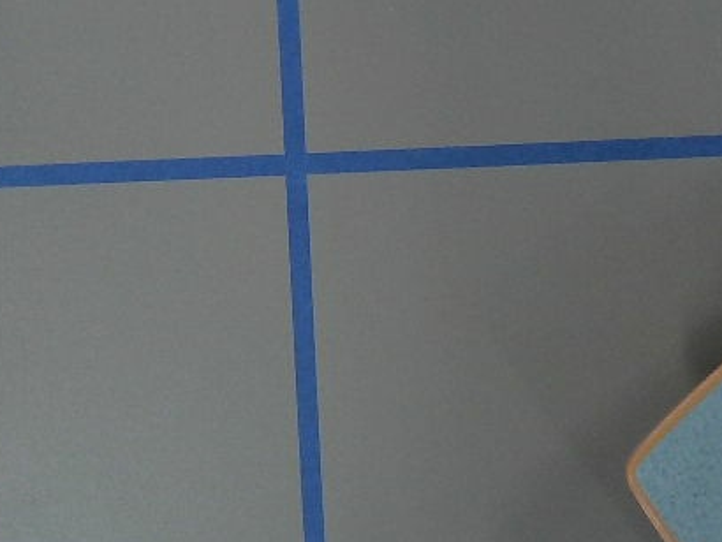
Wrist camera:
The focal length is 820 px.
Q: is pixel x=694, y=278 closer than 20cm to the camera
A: no
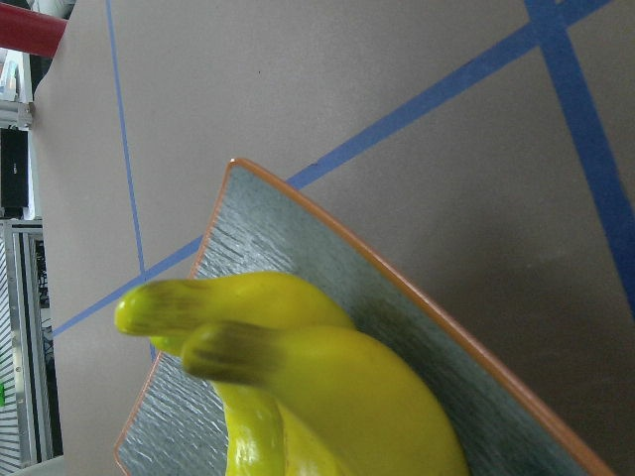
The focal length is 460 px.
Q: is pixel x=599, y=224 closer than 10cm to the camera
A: no
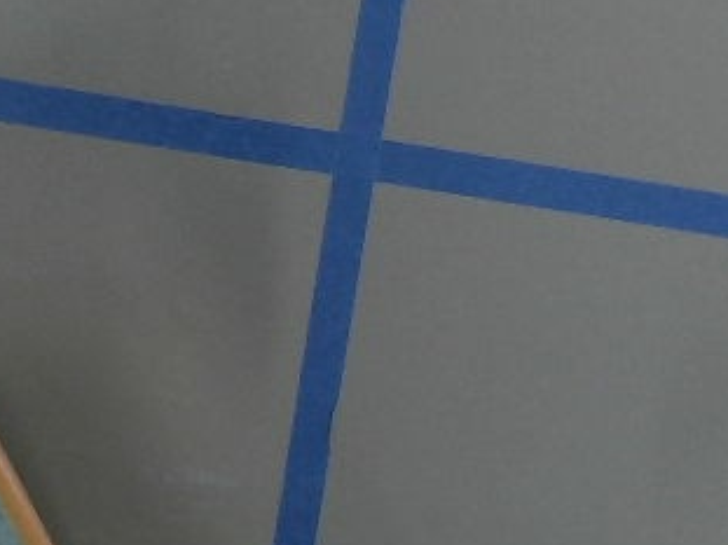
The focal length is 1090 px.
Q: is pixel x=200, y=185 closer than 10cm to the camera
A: no
